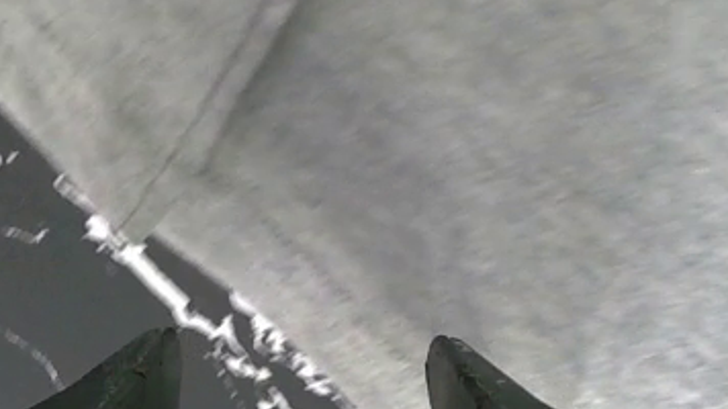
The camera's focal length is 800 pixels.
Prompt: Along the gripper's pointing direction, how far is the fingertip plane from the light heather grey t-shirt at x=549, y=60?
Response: The light heather grey t-shirt at x=549, y=60: 2.1 centimeters.

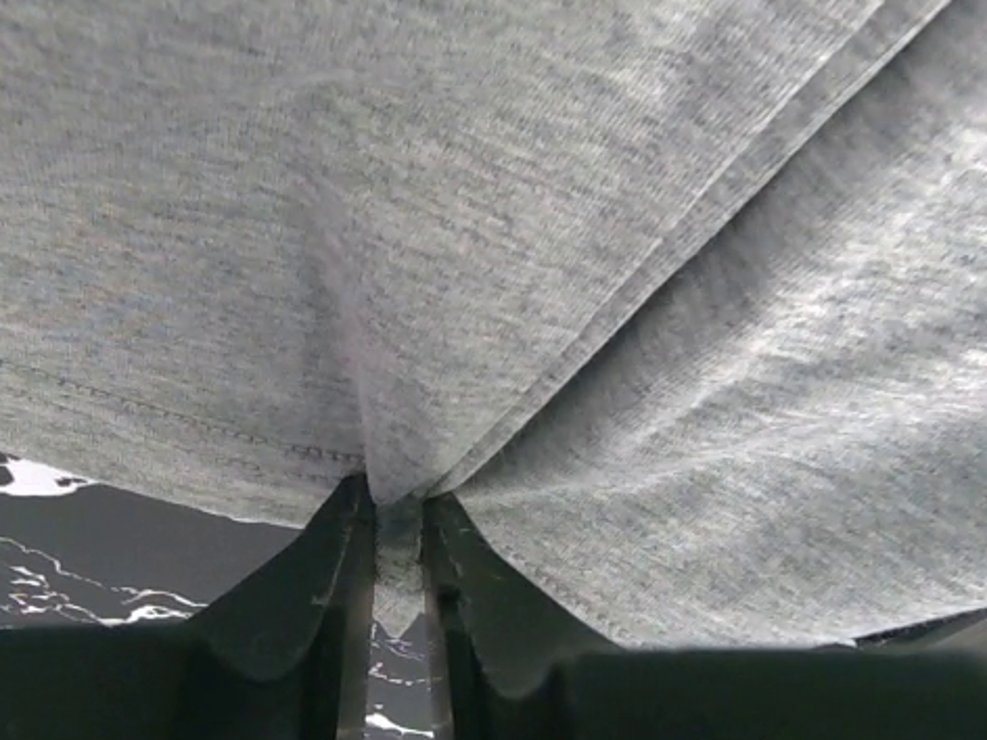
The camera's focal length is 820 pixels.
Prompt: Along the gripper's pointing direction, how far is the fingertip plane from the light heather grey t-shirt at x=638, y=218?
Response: The light heather grey t-shirt at x=638, y=218: 0.6 centimeters.

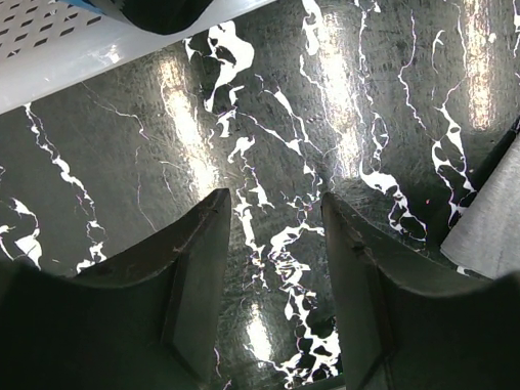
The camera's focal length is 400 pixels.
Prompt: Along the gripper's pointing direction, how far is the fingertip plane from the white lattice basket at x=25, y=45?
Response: The white lattice basket at x=25, y=45: 3.9 centimeters.

